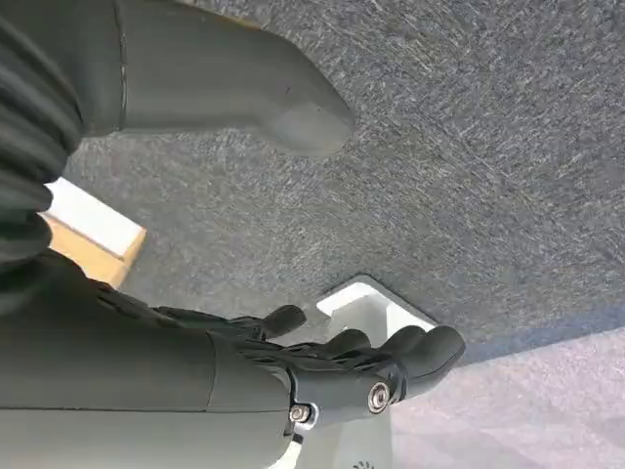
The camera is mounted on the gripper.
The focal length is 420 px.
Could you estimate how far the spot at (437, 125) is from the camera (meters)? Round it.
It's about 0.69 meters away.
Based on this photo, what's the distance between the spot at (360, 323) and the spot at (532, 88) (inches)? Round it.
Straight line: 27 inches.
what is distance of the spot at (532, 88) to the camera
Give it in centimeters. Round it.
I'd say 59 centimeters.
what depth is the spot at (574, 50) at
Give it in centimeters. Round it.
53 centimeters, roughly.
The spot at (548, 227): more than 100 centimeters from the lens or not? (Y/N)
N
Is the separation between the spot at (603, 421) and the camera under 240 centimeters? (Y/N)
Y
